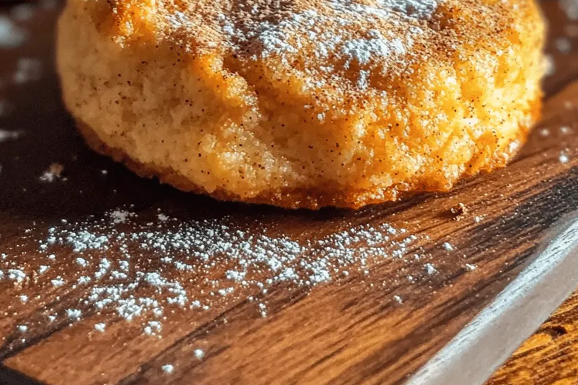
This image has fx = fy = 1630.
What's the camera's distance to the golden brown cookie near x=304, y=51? Approximately 24.4 centimeters.
